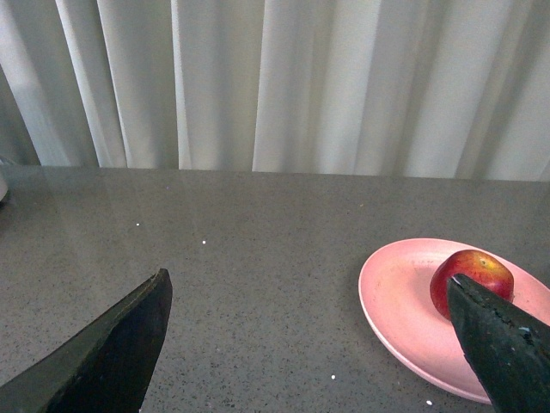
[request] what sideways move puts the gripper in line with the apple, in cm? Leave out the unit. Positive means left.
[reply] -20.4
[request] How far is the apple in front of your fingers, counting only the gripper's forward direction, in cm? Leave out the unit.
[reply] 20.4
